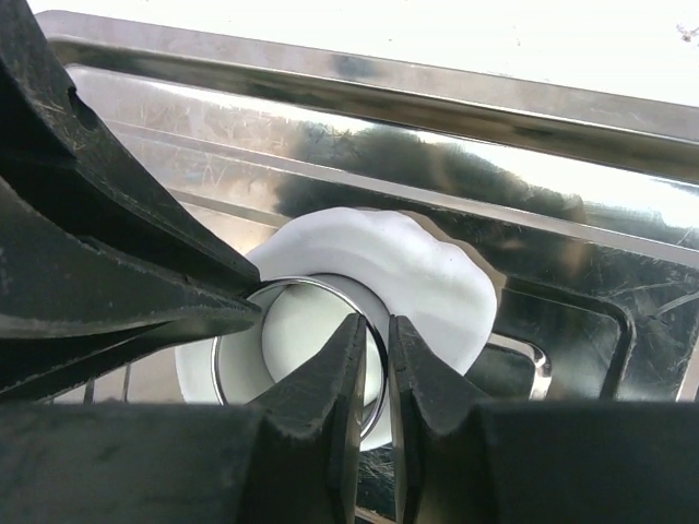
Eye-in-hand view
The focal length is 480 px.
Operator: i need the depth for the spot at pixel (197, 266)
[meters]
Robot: 0.130 m
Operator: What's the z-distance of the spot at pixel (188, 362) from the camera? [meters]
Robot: 0.177 m
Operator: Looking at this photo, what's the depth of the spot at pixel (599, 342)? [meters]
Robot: 0.153 m
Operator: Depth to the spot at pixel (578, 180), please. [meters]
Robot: 0.151 m
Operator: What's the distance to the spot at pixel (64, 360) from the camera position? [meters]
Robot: 0.110 m
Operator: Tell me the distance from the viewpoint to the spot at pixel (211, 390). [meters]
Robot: 0.176 m
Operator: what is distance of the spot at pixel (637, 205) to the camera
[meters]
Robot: 0.146 m
